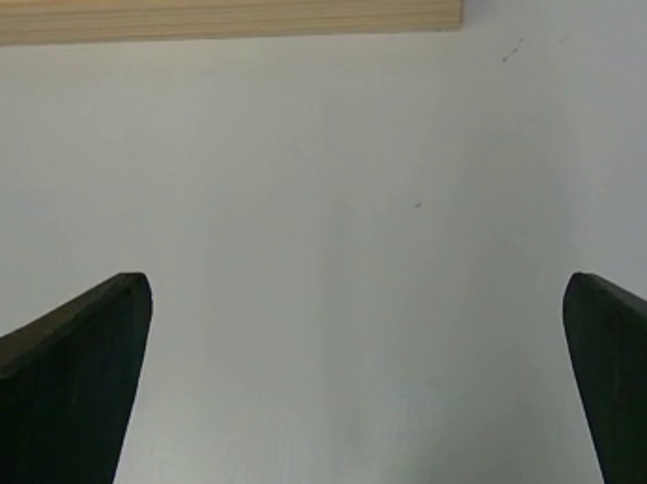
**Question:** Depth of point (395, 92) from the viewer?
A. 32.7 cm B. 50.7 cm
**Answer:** B.

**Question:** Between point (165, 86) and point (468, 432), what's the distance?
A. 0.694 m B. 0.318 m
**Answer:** B.

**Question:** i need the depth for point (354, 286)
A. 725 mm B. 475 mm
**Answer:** B.

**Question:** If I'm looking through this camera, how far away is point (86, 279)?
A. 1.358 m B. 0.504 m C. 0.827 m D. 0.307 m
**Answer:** B.

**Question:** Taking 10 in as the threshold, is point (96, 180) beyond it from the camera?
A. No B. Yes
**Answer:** B.

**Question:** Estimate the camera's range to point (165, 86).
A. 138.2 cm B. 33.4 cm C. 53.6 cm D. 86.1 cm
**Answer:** C.

